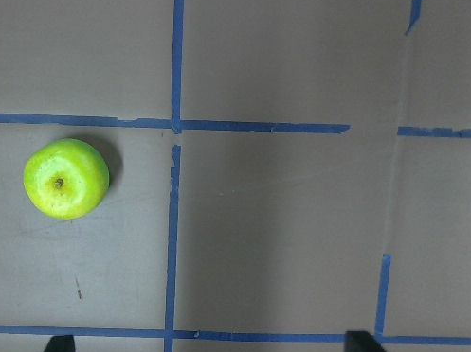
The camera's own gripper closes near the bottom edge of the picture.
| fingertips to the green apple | 11.3 inches. |
